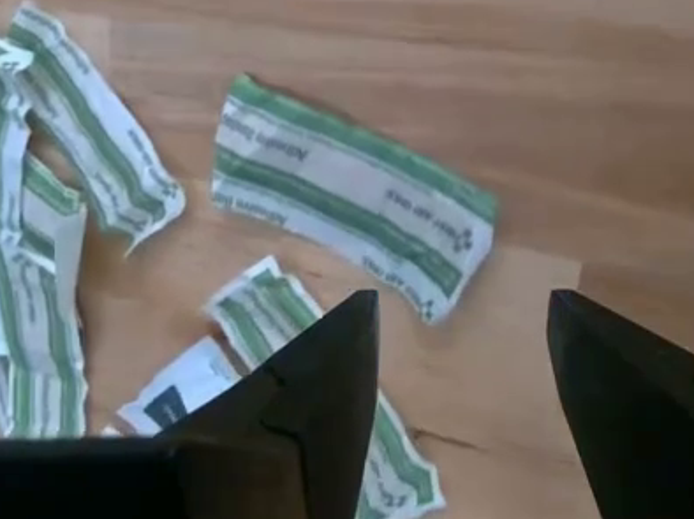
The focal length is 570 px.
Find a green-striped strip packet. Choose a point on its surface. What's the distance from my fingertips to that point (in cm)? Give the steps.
Where the fingertips would meet: at (472, 310), depth ≈ 10.9 cm
Green-striped strip packet: at (310, 175), depth ≈ 15.2 cm
Ahead = object depth − fingertip depth = 15.2 − 10.9 = 4.3 cm
Right of the fingertips ≈ -3.9 cm
Down from the fingertips ≈ -2.9 cm
Straight-line distance = √(ahead² + right² + down²) = √(4.3² + (-3.9)² + (-2.9)²) = 6.5 cm
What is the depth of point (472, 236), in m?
0.139
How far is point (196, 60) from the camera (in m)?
0.159
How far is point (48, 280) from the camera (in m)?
0.191
